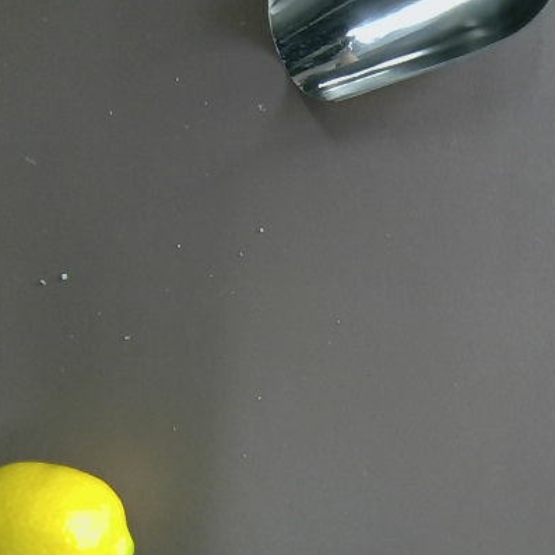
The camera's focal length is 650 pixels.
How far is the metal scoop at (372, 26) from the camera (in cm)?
31.6
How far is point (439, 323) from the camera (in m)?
0.341
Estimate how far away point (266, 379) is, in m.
0.338
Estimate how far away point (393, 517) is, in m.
0.343
